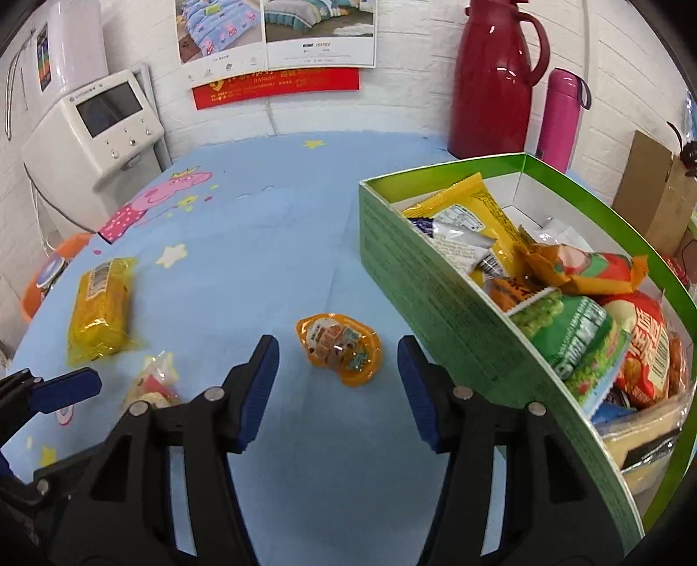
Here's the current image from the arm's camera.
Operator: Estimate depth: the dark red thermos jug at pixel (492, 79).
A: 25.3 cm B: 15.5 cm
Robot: A: 25.3 cm
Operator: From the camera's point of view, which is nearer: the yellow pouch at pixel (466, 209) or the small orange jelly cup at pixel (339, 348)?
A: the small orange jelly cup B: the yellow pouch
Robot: A: the small orange jelly cup
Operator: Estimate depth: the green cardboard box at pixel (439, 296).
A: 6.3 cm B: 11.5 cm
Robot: B: 11.5 cm
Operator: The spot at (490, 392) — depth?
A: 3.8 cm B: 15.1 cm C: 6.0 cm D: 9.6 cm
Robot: D: 9.6 cm
